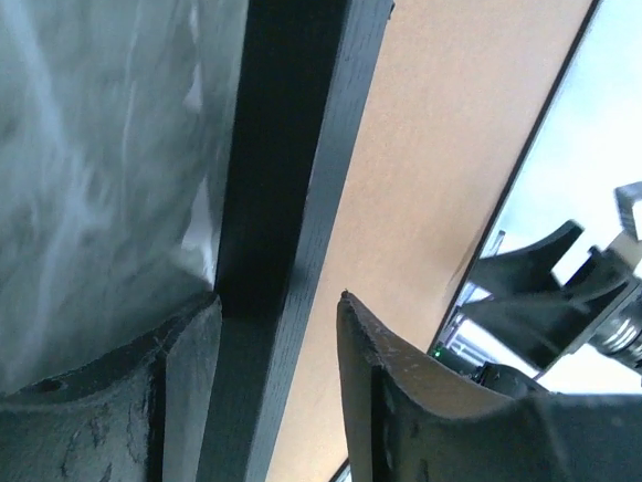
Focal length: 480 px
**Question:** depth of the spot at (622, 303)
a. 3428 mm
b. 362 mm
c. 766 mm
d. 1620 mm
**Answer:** b. 362 mm

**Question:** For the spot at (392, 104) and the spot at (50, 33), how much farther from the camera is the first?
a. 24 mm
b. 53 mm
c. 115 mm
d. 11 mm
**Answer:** c. 115 mm

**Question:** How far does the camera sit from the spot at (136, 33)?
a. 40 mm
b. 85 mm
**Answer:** b. 85 mm

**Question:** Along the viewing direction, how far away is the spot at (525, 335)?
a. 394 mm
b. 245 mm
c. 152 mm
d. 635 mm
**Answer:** a. 394 mm

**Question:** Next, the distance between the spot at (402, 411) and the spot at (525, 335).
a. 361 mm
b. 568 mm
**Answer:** a. 361 mm

